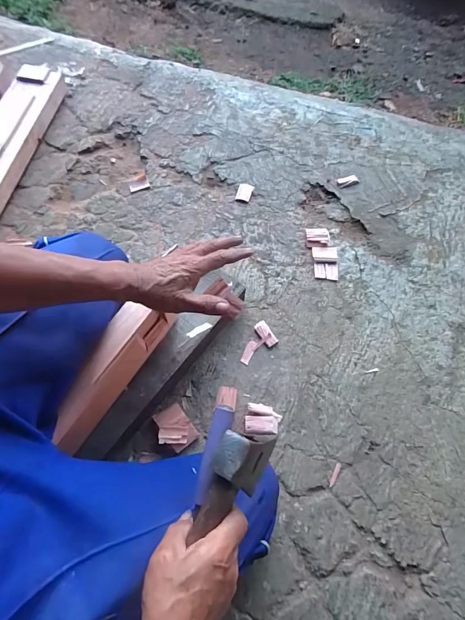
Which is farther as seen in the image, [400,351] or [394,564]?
[400,351]

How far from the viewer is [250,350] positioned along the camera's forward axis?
2.271 ft

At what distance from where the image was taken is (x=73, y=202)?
868 mm

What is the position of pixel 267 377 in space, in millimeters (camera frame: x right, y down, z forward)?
(67, 128, 670)

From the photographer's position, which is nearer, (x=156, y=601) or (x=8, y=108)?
(x=156, y=601)

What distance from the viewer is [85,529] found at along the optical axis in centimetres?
37.0

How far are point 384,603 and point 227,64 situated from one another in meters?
1.482

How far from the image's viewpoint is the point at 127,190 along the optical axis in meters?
0.869

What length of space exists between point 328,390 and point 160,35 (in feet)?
4.479

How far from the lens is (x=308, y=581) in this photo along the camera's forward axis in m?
0.542

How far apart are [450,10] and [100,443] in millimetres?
2054

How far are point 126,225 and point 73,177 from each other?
21.6 cm

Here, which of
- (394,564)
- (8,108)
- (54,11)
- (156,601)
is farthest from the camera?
(54,11)

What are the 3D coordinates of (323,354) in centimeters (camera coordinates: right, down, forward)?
(17.8, 8.6, 68.8)

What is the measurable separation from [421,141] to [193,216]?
2.082ft

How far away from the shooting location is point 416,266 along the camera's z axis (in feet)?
2.511

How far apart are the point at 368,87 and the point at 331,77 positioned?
0.126 m

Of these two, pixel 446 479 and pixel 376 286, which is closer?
pixel 446 479

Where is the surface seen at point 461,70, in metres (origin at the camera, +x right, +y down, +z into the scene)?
(0.797, -0.831, 1.220)

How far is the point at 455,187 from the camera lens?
861 millimetres

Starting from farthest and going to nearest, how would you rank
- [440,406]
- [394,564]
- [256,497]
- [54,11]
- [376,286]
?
[54,11] → [376,286] → [440,406] → [394,564] → [256,497]

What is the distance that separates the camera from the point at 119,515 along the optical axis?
0.390 meters

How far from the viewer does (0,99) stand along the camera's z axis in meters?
0.924
